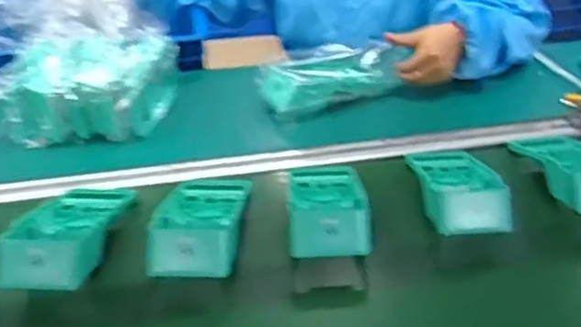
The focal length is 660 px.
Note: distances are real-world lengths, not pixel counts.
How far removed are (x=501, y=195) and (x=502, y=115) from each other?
359mm

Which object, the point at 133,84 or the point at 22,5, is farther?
the point at 22,5

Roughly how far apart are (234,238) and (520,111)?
1.877 feet

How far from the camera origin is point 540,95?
1.063 metres

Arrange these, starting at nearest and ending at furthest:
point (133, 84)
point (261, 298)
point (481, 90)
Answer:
point (261, 298) → point (133, 84) → point (481, 90)

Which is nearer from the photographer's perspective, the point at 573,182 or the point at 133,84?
the point at 573,182

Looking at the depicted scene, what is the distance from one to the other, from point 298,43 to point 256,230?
0.719 meters

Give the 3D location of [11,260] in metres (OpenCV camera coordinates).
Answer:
(-0.259, 0.092, 0.625)

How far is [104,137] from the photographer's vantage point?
92.4 centimetres

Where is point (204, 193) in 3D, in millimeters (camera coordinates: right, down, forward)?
(-100, 36, 779)

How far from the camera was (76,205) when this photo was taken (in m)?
0.755

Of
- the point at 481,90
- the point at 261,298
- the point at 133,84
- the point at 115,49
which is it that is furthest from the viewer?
the point at 481,90

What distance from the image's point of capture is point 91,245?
0.664m

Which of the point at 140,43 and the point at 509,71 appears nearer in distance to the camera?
the point at 140,43

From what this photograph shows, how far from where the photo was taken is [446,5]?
1.063 meters

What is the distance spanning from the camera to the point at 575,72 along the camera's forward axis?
119.6 centimetres

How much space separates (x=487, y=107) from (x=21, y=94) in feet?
2.263

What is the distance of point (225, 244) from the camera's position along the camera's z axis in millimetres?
664

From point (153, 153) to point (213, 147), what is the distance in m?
0.094

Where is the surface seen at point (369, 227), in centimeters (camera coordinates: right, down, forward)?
(8.3, 6.7, 67.7)

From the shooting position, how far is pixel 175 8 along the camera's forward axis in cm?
127.3

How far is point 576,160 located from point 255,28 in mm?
782

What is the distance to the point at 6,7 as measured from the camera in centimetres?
113.8
